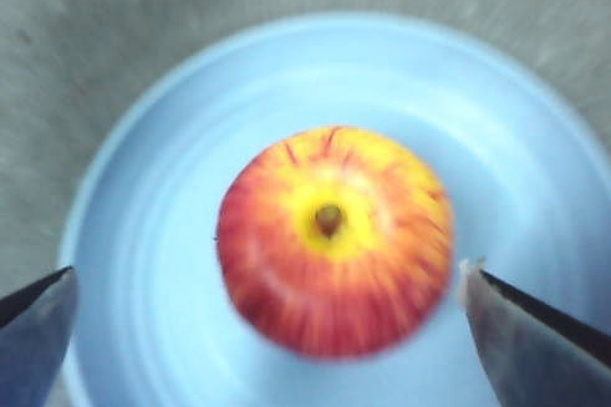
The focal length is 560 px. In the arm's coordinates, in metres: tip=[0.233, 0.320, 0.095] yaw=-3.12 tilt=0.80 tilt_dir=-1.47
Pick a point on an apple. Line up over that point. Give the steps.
Apple: at (334, 238)
Where the gripper would land: (278, 282)
Gap right in the image ≈ 0.013 m
Gap up in the image ≈ 0.009 m
Image right, in the arm's axes = (cos(yaw), sin(yaw)) = (cos(-3.12), sin(-3.12)) = (-1.000, -0.022)
Image up, in the arm's axes = (-sin(yaw), cos(yaw)) = (0.022, -1.000)
Move = gap right × image right + gap up × image up = 0.013 × (-1.000, -0.022) + 0.009 × (0.022, -1.000) = (-0.013, -0.009) m
Goal = tip + move = (0.233, 0.320) + (-0.013, -0.009) = (0.220, 0.311) m
Length of the move = √((-0.013)² + (-0.009)²) = 0.016 m
Lined up to begin with (within 0.02 m)? 0.016 < 0.02, so yes
